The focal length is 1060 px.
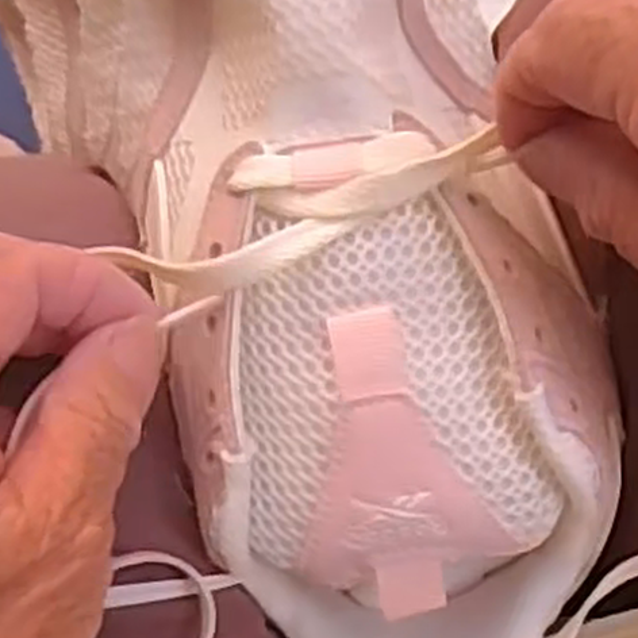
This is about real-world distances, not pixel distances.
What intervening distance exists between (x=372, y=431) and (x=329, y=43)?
0.085 metres

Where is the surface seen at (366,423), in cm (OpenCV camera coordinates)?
(1.1, 2.4, 23.7)

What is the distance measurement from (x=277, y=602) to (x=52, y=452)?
102mm

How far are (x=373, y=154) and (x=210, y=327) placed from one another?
5.4 centimetres

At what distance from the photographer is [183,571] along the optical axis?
25.8 centimetres

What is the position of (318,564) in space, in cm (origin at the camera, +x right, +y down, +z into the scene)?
(0.0, 5.8, 24.7)

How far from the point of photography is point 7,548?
0.184m

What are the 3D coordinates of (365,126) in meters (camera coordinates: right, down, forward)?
(0.011, -0.043, 0.241)

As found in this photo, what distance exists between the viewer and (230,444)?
0.238 metres

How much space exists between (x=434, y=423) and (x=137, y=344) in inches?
2.67

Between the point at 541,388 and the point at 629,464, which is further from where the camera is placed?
the point at 629,464

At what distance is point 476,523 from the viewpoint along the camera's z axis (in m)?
0.239

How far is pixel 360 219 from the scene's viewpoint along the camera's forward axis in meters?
0.237

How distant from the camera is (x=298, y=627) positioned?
28.3cm

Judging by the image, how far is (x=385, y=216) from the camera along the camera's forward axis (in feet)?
0.780

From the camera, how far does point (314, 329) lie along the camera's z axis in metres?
0.239

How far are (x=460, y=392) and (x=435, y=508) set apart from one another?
0.027 meters

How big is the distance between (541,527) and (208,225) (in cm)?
10.5

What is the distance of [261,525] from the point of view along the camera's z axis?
24.9cm

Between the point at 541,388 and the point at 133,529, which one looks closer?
the point at 541,388
